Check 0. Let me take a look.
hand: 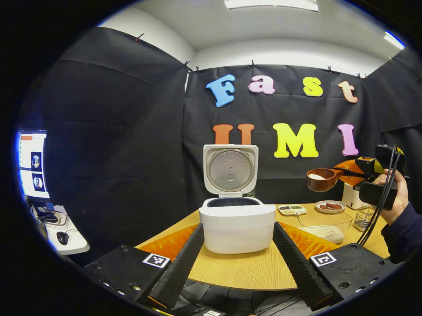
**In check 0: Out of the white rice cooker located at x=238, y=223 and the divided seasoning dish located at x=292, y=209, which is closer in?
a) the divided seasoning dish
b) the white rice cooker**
b

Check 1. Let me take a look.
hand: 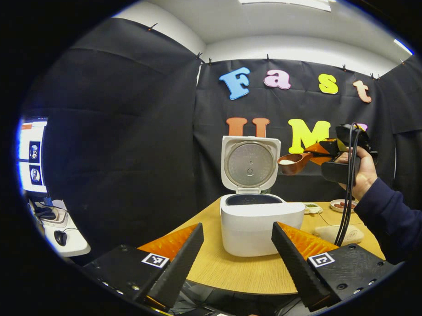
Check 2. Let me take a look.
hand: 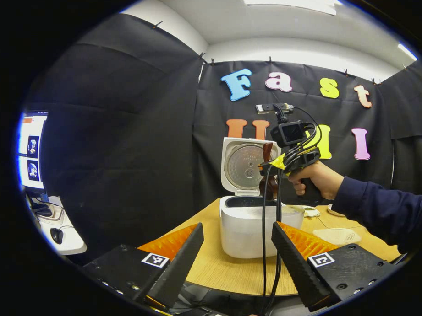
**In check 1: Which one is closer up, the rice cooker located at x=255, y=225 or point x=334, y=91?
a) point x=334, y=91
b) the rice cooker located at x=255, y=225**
b

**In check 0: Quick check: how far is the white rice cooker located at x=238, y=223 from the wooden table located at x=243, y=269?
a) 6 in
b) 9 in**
a

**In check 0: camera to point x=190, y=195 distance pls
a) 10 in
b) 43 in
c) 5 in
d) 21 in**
b

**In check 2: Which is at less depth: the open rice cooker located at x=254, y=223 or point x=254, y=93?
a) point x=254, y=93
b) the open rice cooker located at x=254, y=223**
b

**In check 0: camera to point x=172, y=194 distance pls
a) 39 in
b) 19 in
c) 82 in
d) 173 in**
a

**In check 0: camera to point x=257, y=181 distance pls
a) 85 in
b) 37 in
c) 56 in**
b

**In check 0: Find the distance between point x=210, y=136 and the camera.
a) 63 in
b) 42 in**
b

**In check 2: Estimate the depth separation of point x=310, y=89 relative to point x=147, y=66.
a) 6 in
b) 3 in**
a

